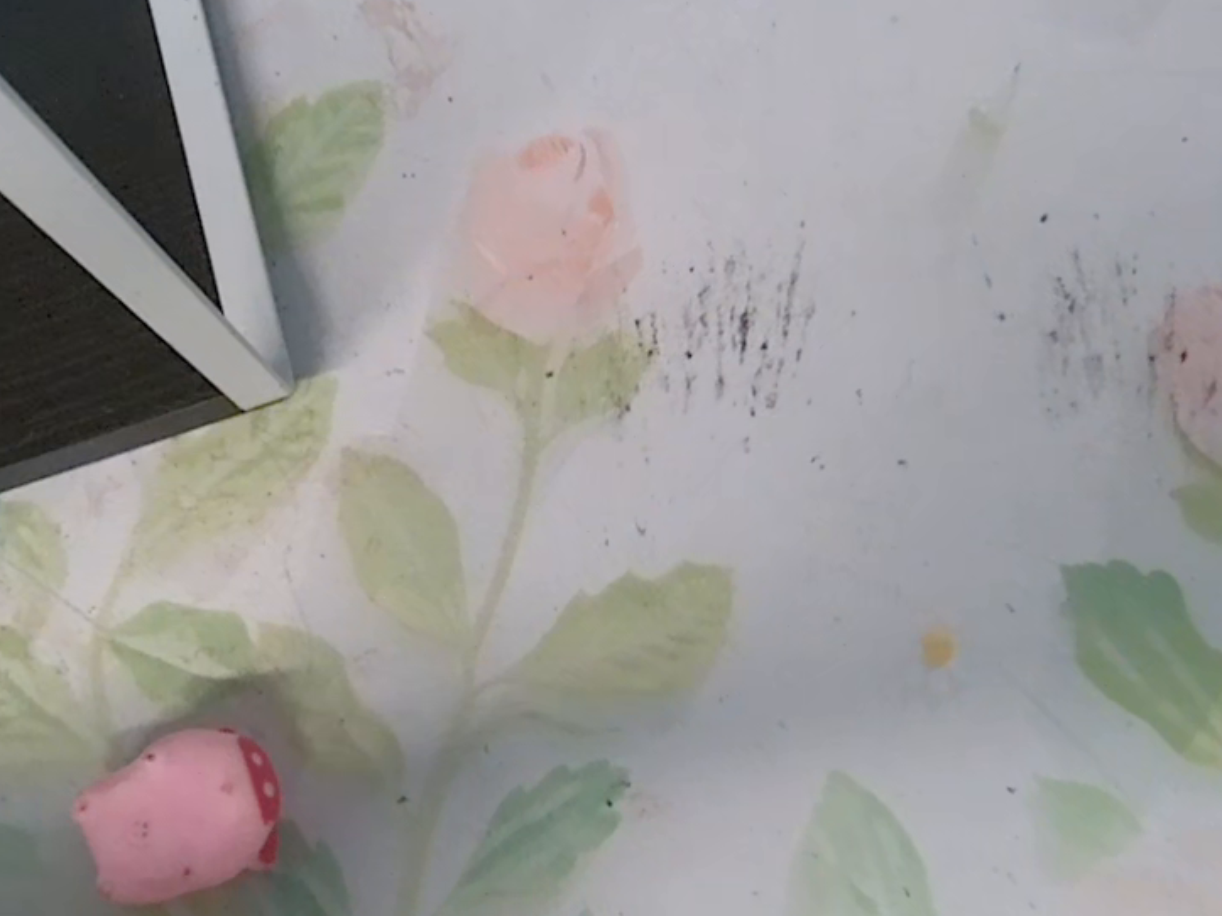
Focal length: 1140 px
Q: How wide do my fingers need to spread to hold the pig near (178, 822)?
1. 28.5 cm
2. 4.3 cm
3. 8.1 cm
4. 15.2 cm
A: 2
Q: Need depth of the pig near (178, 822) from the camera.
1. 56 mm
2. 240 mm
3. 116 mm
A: 2
